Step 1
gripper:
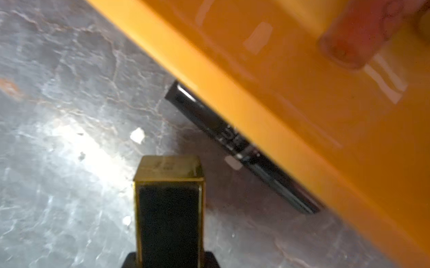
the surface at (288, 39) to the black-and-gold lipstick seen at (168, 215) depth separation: 31 mm.
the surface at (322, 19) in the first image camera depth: 103 mm.
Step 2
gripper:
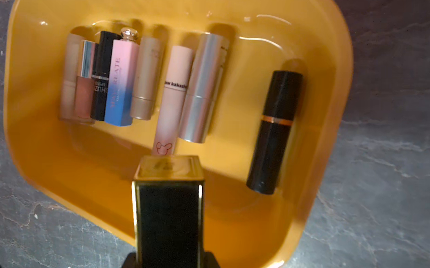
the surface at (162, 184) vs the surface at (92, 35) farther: The surface at (92, 35).
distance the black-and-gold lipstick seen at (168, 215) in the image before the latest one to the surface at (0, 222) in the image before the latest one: 113 mm.
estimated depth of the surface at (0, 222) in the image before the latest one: 107 mm.
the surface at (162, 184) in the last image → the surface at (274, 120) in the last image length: 113 mm.
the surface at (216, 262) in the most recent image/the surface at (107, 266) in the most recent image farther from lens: The surface at (107, 266) in the most recent image.
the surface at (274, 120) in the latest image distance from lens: 167 mm.
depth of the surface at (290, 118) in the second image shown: 166 mm.
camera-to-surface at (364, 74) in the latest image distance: 171 mm.
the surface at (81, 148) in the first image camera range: 105 mm.
